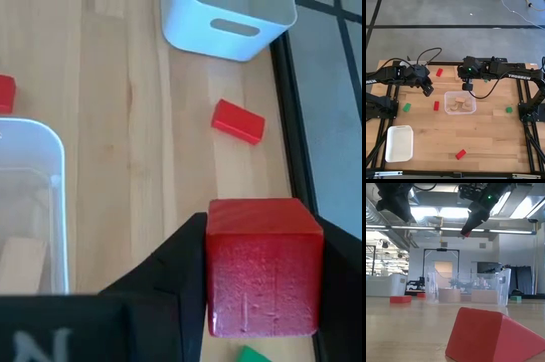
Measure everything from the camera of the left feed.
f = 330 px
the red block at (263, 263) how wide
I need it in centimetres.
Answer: 3.0 centimetres
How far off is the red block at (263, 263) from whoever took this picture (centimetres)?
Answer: 8.6 centimetres
